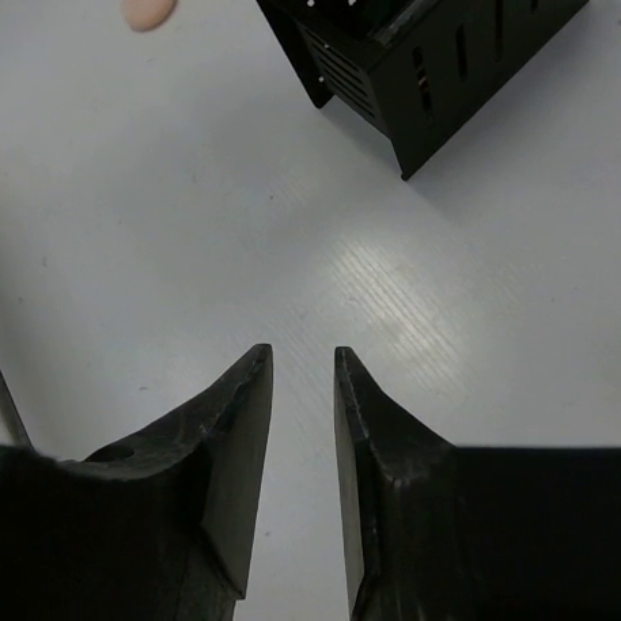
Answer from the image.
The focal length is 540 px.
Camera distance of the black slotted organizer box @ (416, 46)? 0.283 meters
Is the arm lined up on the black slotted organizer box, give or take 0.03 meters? no
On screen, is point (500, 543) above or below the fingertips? below
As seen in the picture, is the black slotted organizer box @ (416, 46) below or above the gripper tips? above
